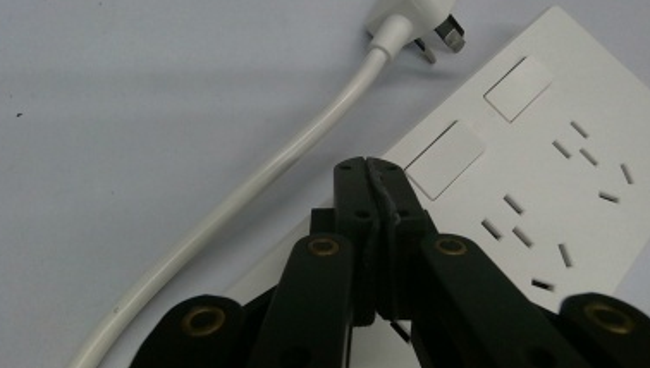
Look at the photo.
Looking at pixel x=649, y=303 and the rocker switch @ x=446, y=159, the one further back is pixel x=649, y=303.
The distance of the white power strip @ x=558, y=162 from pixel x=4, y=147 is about 19.3cm.
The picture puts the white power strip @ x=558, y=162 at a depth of 13.0cm.
